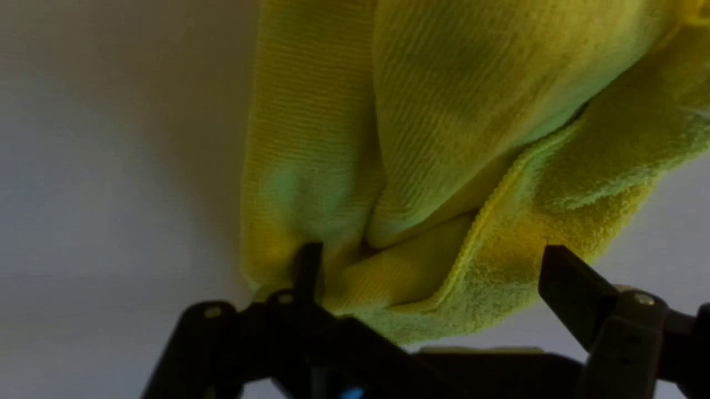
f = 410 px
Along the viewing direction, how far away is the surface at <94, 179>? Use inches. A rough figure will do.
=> Approximately 7in
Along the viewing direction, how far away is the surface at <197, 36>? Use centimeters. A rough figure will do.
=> Approximately 13cm
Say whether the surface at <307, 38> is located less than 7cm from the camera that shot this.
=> No
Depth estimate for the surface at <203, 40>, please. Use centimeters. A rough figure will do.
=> Approximately 13cm
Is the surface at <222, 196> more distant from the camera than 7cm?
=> Yes
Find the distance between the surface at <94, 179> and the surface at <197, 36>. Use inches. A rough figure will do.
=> Approximately 3in
